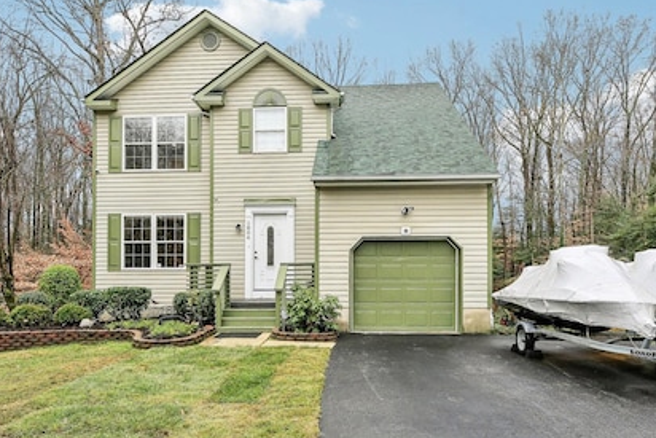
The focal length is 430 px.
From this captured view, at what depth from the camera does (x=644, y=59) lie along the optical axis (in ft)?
69.2

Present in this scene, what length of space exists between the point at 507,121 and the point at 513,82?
2.01m

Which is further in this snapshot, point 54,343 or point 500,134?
point 500,134

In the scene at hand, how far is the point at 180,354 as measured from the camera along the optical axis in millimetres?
7367

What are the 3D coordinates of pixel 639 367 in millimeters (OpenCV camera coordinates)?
(4911, 2340, 6583)

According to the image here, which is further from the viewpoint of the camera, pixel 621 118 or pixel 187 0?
pixel 621 118

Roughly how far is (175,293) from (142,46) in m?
11.0

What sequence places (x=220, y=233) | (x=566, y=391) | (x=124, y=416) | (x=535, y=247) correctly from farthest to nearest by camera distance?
1. (x=535, y=247)
2. (x=220, y=233)
3. (x=566, y=391)
4. (x=124, y=416)

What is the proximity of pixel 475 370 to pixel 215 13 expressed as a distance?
1115cm

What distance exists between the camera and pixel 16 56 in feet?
53.4

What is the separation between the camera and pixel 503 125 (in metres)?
23.6

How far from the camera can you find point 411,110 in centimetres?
1324

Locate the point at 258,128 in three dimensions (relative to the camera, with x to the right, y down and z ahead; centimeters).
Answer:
(-176, -230, 1137)

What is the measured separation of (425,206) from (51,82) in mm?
17894

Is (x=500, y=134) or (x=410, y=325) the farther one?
(x=500, y=134)

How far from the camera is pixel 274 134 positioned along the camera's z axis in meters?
11.4

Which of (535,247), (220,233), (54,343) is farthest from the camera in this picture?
(535,247)

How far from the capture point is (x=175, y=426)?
4.18m

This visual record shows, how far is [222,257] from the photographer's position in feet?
36.4

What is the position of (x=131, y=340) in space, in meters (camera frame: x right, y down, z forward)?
(-3.98, 2.48, 8.77)

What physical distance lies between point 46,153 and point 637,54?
2907 centimetres

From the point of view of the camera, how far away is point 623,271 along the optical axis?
5.72 metres

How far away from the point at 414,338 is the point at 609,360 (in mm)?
3561
